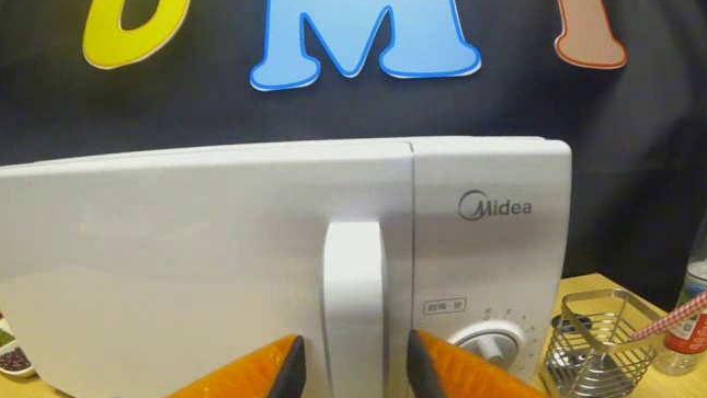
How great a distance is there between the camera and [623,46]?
406 millimetres

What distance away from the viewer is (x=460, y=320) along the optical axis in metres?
0.138

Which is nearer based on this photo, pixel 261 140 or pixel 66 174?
pixel 66 174

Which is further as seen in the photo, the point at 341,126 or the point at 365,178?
the point at 341,126

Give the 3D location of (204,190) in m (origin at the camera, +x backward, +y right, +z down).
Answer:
(-0.130, -0.057, -0.004)

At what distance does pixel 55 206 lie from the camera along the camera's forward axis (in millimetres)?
137

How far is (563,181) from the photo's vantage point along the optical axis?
124 millimetres

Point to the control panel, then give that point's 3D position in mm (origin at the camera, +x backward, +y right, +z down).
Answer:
[491, 245], at (-130, 53, 21)

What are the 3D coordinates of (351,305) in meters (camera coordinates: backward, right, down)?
(-0.109, -0.001, 0.039)

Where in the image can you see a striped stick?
[673, 320]

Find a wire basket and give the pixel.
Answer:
(601,354)

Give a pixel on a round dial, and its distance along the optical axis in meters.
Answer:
[491,343], 0.134 meters

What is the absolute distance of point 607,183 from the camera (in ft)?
1.488

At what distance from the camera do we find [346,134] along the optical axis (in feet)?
1.548

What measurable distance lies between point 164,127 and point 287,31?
253 mm

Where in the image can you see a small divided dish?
(1, 349)

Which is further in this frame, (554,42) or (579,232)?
(579,232)

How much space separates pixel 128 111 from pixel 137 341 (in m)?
0.504

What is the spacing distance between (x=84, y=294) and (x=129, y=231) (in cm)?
6.3

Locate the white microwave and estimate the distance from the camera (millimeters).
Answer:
[174, 266], 138 millimeters

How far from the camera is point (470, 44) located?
432 millimetres

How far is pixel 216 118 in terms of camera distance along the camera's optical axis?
488 millimetres

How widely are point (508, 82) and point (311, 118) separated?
27.8 cm
